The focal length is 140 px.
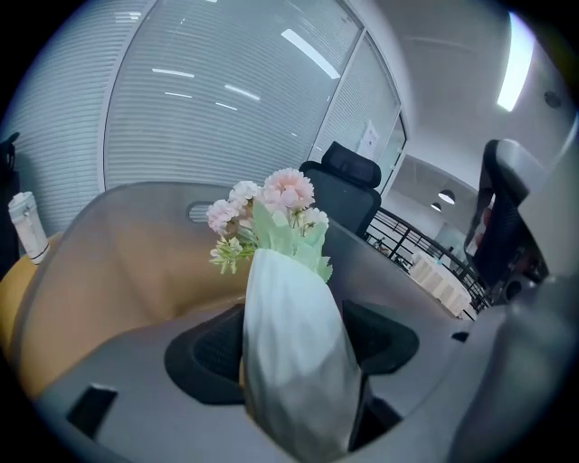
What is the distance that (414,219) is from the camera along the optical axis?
4.588m

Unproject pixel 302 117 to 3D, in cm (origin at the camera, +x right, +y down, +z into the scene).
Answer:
(6.7, -67.0, 63.9)

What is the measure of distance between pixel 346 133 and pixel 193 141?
40.68 inches

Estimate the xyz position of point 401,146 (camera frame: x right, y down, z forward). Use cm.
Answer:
(183.7, -145.2, 167.1)

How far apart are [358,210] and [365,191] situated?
11.6cm

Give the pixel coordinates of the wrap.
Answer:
(295, 362)

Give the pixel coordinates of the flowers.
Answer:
(272, 212)

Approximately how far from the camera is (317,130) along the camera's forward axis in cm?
74.4

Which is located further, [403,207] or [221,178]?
[403,207]

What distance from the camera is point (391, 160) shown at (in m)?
1.702

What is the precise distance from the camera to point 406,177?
171.12 inches

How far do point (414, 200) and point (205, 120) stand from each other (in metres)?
6.800

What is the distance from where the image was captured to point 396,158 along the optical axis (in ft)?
5.861

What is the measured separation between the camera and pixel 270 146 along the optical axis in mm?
658

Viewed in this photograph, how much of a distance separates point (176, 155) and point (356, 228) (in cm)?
98.0

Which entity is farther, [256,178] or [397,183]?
[397,183]

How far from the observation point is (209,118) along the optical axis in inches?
16.31

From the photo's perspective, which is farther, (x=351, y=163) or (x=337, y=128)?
(x=337, y=128)

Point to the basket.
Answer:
[127, 261]

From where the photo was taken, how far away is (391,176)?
193.7 centimetres
